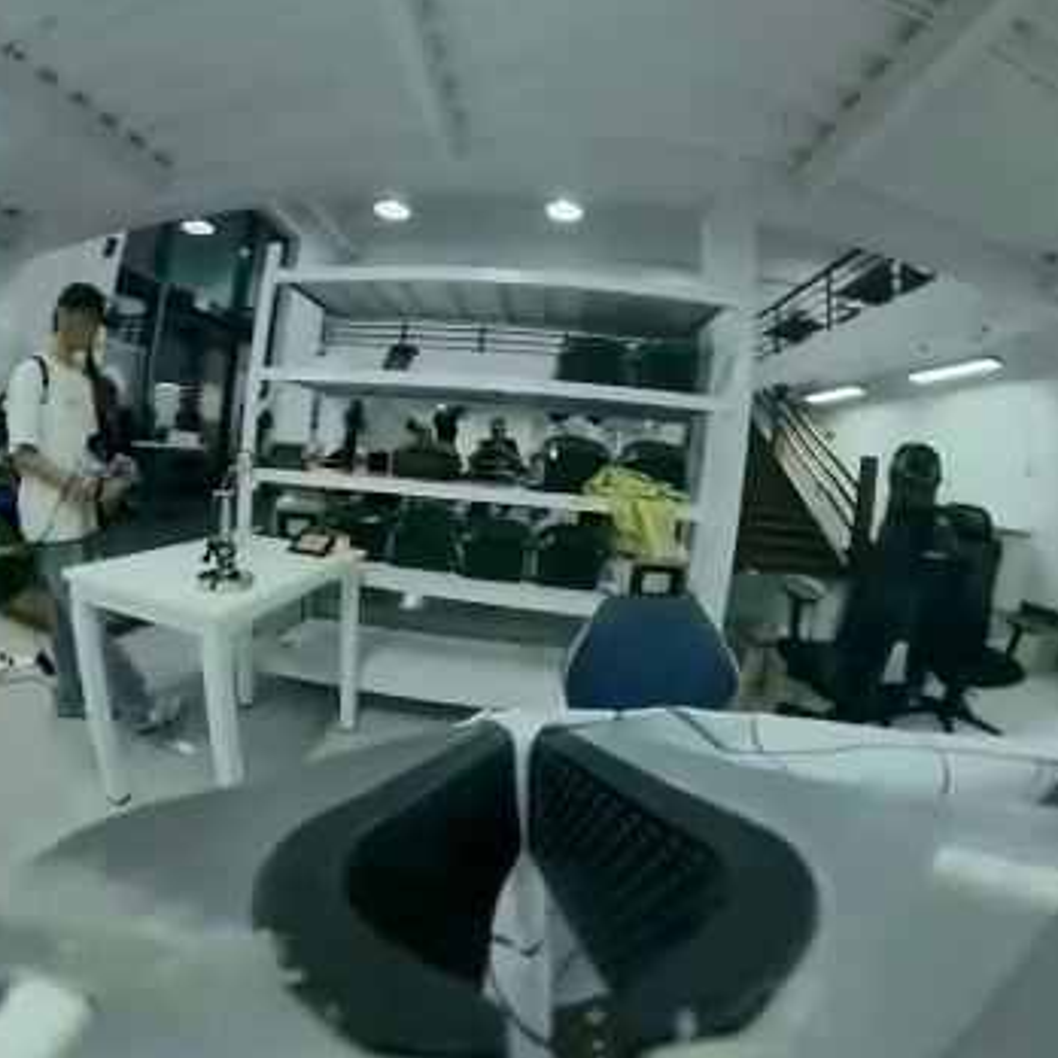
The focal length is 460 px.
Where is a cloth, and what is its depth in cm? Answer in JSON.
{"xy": [639, 503], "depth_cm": 159.0}
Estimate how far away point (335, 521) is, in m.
1.883
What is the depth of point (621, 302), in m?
1.738
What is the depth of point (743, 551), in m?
4.190
